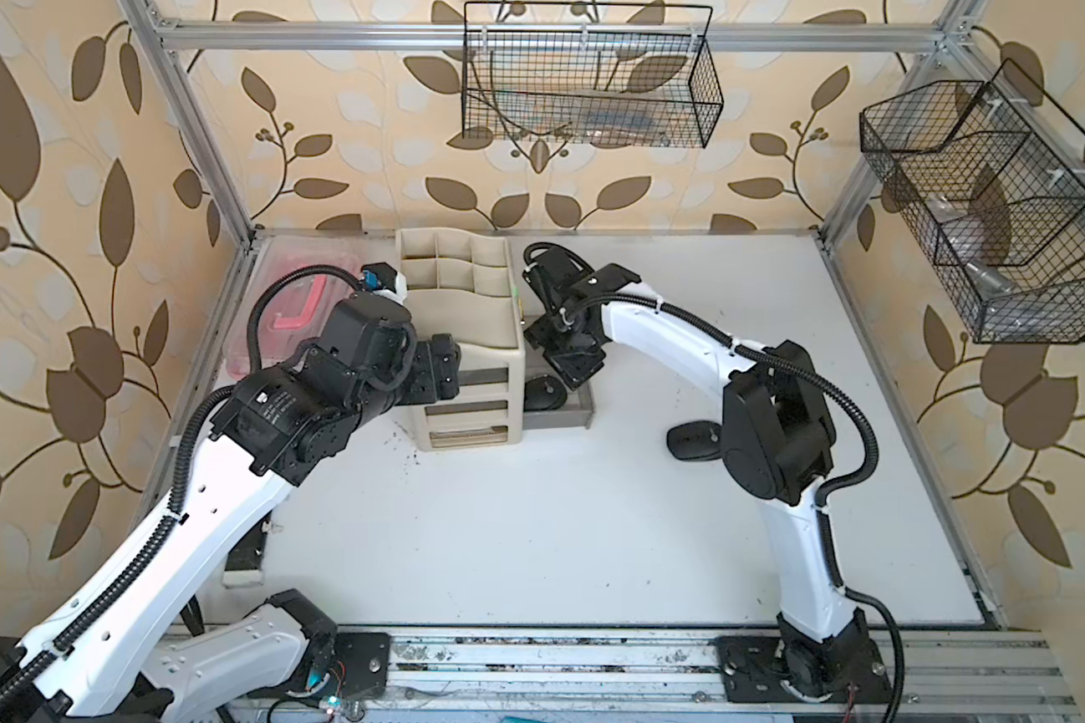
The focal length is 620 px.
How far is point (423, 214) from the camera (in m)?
1.231
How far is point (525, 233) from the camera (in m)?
1.273
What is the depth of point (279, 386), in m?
0.474
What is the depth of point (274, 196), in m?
1.210
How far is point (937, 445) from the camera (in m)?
0.961
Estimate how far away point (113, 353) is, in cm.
88.2
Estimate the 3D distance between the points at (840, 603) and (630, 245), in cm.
73.0
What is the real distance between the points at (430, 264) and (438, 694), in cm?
52.4
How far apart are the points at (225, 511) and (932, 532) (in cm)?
93.2
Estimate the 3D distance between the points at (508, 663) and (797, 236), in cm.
94.5
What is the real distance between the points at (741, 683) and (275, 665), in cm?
53.5
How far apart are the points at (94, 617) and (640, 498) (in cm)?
70.3
